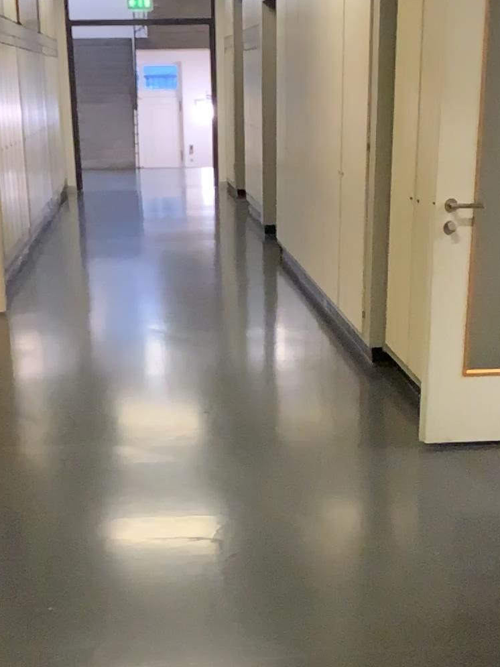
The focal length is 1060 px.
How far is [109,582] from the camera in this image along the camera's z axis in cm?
324

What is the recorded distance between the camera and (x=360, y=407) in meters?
4.91

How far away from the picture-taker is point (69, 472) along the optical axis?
418 cm

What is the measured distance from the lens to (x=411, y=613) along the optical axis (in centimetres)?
302

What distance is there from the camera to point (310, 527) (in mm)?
3632

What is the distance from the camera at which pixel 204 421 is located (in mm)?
4731

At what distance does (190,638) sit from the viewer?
2.90 meters

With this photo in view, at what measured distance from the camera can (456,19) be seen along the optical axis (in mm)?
4123
